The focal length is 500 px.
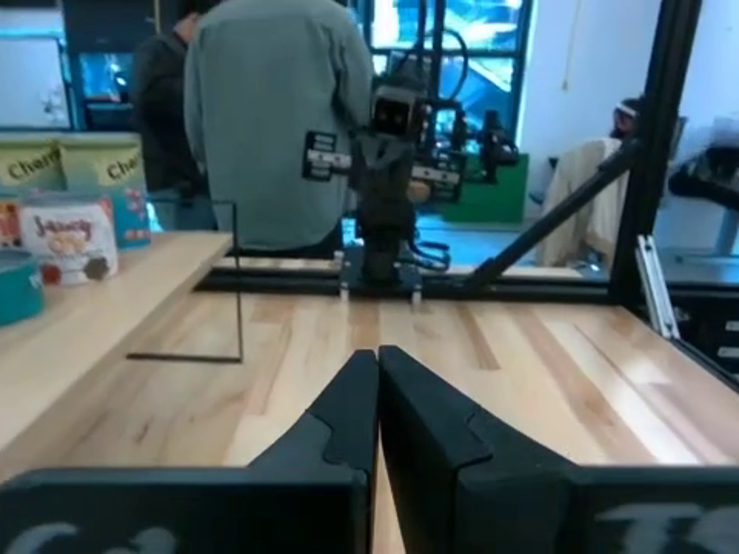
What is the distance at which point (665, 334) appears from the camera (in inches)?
26.59

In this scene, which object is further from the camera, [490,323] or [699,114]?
[699,114]

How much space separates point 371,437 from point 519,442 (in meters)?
0.019

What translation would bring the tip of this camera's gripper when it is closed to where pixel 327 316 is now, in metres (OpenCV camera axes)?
(-0.060, 0.034, 0.573)

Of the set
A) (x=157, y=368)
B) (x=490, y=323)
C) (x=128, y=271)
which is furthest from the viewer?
(x=490, y=323)

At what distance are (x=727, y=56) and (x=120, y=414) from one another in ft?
14.798

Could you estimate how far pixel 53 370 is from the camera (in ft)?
0.745

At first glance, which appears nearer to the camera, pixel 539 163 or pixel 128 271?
pixel 128 271

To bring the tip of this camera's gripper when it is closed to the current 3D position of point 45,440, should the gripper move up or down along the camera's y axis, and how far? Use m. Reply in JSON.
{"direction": "down", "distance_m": 0.048}

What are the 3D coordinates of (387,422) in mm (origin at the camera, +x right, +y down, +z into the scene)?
(3, 26, 91)

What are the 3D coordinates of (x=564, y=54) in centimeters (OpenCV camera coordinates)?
(152.4, -175.6, 406.5)

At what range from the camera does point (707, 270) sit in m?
3.838

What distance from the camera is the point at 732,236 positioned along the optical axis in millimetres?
4020

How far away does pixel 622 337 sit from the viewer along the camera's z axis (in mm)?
668

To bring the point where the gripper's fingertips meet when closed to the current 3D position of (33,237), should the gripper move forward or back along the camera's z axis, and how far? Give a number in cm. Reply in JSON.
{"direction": "forward", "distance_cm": 21.6}

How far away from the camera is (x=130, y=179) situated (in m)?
0.419

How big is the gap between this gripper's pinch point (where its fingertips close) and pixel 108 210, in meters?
0.318

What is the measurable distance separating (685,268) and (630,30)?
186.9 cm

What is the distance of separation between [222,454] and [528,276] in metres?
0.598

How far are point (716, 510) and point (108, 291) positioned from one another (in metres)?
0.357

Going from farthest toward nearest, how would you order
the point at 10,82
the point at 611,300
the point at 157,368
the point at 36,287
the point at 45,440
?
1. the point at 10,82
2. the point at 611,300
3. the point at 157,368
4. the point at 36,287
5. the point at 45,440

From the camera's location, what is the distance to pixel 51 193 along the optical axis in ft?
1.238

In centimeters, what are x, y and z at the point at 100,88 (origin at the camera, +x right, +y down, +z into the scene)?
(-208.3, -146.3, 368.8)

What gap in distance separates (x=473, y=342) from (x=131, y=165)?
436mm

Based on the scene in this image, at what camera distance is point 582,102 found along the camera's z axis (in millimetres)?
4136

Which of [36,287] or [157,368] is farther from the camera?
[157,368]

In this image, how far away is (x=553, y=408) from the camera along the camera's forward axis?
49.5 centimetres
